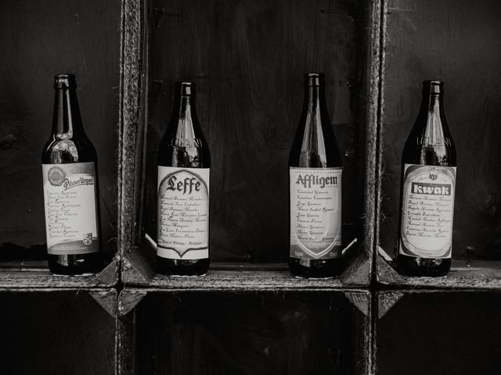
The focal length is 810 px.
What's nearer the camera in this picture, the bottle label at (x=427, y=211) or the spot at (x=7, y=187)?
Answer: Looks like the bottle label at (x=427, y=211).
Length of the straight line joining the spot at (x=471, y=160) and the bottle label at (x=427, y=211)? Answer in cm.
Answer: Looks like 22 centimetres.
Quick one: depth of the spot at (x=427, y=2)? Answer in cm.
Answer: Estimated at 122 centimetres.
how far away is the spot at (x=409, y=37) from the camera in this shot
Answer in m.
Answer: About 1.22 metres.
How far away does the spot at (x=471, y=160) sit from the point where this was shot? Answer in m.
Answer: About 1.22 metres.
